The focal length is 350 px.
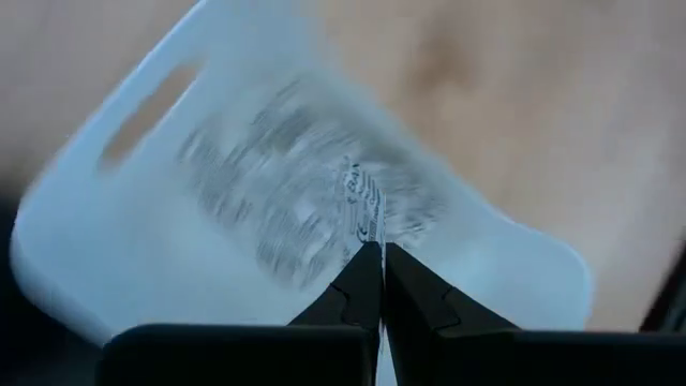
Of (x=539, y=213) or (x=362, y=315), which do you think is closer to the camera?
(x=362, y=315)

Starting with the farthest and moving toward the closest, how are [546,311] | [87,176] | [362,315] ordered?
[546,311], [87,176], [362,315]

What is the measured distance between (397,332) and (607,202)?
0.238 meters

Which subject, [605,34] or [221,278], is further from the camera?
[605,34]

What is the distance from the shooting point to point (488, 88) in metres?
0.229

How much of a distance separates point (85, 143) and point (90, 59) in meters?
0.048

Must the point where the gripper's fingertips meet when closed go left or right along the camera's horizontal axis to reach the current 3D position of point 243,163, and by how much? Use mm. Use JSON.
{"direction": "left", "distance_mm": 70}

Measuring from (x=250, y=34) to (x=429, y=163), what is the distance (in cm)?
13.6

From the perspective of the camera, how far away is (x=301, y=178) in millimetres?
208

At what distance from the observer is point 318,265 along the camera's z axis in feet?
0.682

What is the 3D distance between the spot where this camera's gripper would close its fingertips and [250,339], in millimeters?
77

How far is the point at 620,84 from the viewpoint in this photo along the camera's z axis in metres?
0.243

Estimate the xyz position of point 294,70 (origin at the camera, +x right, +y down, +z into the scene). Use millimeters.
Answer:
(-31, -76, 210)

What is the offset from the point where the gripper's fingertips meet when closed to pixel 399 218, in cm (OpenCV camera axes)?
(2.3, -0.5, 10.8)

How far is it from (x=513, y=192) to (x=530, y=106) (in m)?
0.059

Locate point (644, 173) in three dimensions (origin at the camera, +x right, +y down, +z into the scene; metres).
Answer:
(0.215, -0.017, 0.247)

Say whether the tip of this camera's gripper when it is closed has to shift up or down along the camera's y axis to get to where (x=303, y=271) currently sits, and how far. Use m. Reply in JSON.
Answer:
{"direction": "down", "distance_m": 0.026}

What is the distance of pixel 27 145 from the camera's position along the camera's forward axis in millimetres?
192

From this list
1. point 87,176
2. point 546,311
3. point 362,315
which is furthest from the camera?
point 546,311

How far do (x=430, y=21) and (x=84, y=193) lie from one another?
0.232 metres

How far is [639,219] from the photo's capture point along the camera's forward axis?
24.7 centimetres

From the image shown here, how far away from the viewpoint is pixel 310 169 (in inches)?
8.23

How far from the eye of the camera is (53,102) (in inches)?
7.64

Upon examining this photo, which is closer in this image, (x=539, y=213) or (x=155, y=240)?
(x=155, y=240)

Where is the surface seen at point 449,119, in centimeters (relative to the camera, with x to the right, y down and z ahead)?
(6.7, -5.0, 22.6)

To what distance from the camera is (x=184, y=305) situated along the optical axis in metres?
0.197

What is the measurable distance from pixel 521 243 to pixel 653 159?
0.395 ft
